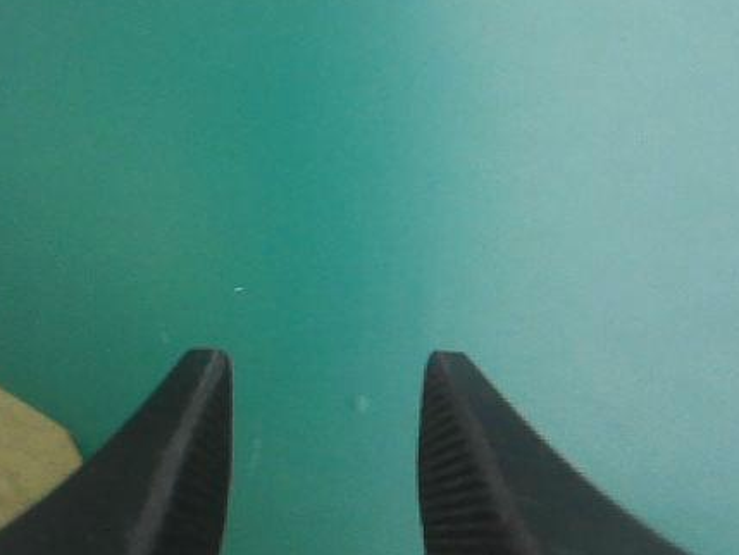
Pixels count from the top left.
**How much distance separates the camera from pixel (162, 318) (inches)? A rough figure will do. Tell me briefly.**
Maybe 12 inches.

**How much distance separates the camera from pixel (336, 517) (inches)? A rough figure will do. Tell me briefly.**
Maybe 10 inches.

**How much distance separates the camera from pixel (405, 219) (inches)? A rough figure will do. Tell me briefly.**
Maybe 11 inches.

**How much distance separates the camera from pixel (279, 16) (inches)? A rough figure will do. Tell me briefly.**
Maybe 13 inches.

**How much distance separates the camera from pixel (589, 412) (inches)? A rough figure will do. Tell me briefly.**
Maybe 9 inches.

**How much distance separates the camera from pixel (431, 381) (inches)? A rough figure will do. Tell me briefly.**
Maybe 4 inches.

